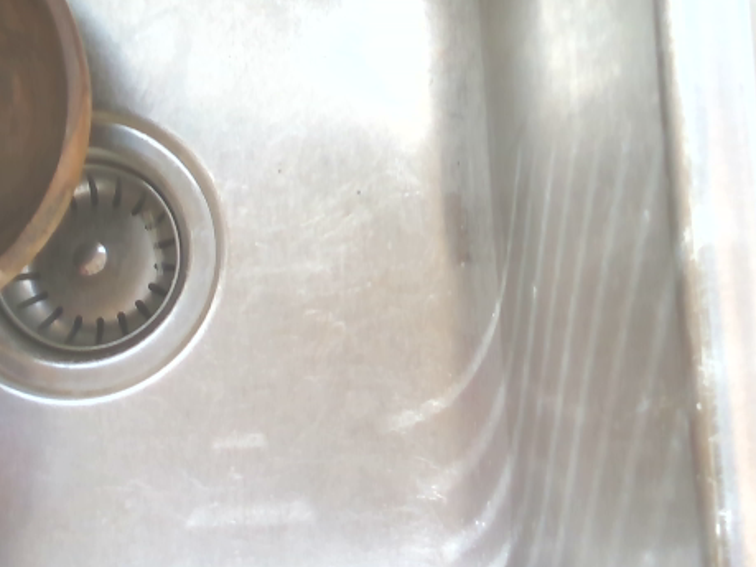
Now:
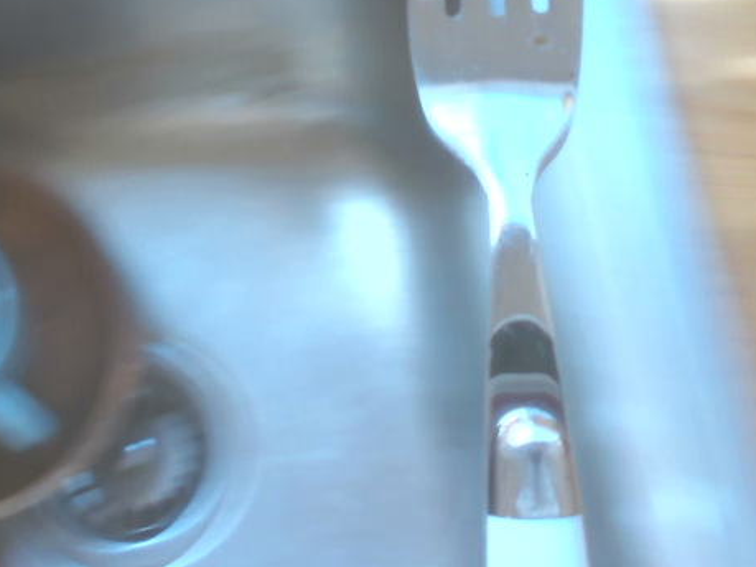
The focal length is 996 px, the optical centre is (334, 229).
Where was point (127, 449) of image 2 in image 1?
[93, 248]
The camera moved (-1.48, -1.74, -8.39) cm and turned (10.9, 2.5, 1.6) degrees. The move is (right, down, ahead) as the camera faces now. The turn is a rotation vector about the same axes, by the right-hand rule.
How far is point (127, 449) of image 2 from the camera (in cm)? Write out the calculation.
Same point in image 1: (93, 248)
Lens distortion: small
With the camera's turn undone = (93, 248) rotated by (-10.9, -2.5, -1.6) degrees = (44, 450)
Parallax in x = 44 − 127 = -83 px
Pixels from centre = 44 − 334 = -290 px
Depth = (focal length × move right − pixels from centre × move ahead) / parallax = (996 × (-1.48) − (-290) × (-8.39)) / (-83) = (-1474.08 − 2433.1) / (-83) = -3907.18 / (-83) = 47.1 cm
